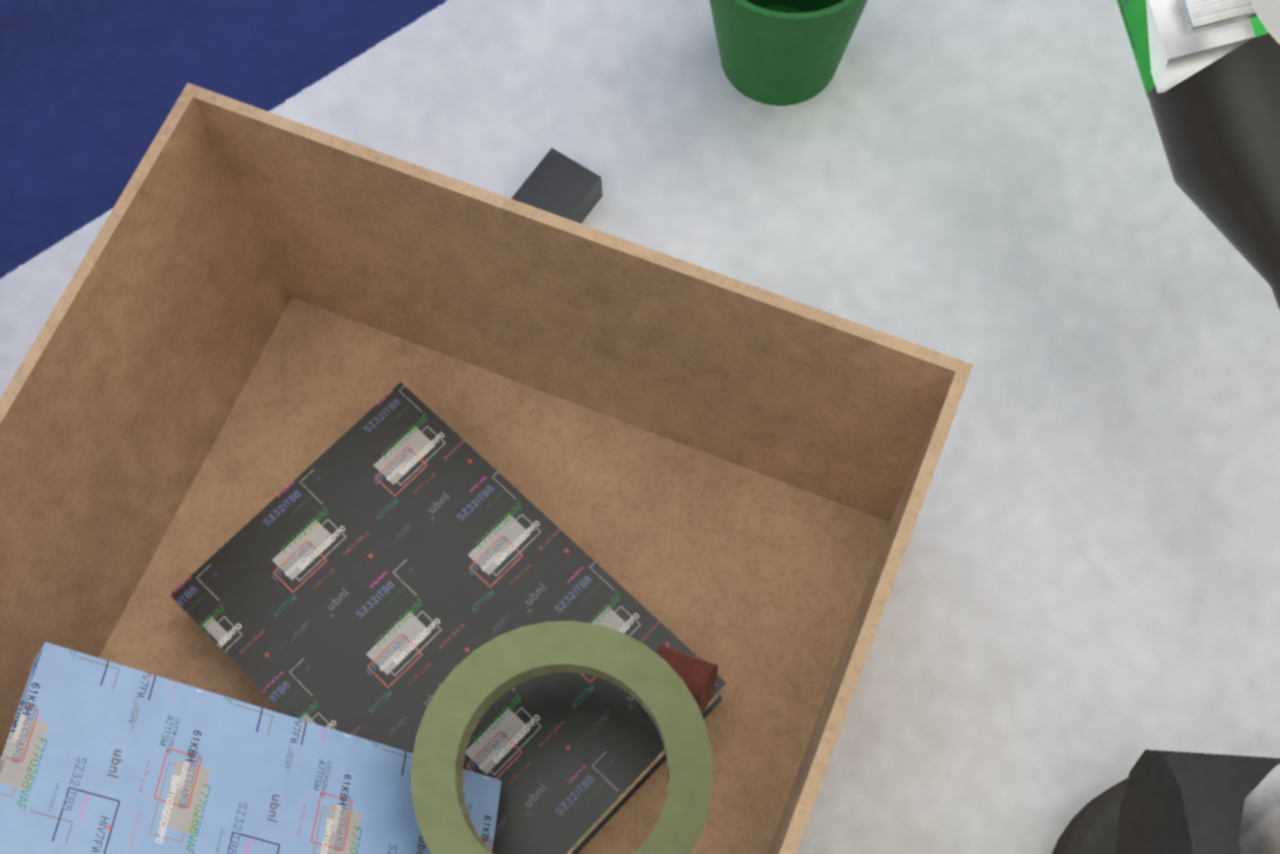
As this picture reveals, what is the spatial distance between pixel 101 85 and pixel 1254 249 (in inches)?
24.43

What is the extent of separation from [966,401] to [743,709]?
0.173 m

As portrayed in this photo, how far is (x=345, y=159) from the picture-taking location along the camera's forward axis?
22.75 inches

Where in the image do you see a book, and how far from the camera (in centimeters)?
(415, 601), 65.2 centimeters

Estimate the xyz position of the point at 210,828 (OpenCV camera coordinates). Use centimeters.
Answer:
(-14.6, 13.7, 54.4)

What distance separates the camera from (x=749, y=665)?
2.205 ft

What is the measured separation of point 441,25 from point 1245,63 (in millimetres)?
386

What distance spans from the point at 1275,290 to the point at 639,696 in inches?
11.48

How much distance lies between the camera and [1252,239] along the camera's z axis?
24.08 inches

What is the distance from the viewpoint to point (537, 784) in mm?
624

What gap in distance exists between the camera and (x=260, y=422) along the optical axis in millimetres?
715

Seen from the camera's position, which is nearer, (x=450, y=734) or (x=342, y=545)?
(x=450, y=734)

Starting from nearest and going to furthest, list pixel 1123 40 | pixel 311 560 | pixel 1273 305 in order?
pixel 311 560, pixel 1273 305, pixel 1123 40

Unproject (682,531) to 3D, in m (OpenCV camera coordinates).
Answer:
(0.018, 0.045, 0.694)

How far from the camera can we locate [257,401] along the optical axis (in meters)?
0.718

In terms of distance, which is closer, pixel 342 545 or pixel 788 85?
pixel 342 545

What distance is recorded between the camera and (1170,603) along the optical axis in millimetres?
683

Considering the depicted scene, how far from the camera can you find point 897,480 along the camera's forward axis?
25.47 inches
